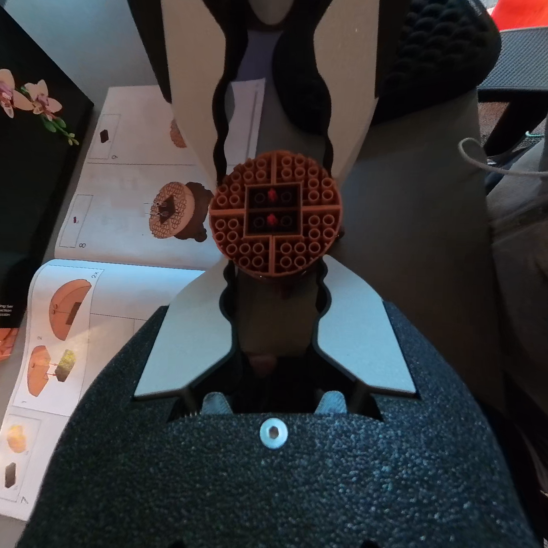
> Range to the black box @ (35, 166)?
8.0 inches.
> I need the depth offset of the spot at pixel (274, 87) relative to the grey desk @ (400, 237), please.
1.8 inches.
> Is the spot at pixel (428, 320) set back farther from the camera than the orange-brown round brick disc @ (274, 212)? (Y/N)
Y.
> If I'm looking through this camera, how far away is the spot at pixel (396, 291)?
6.7 inches.
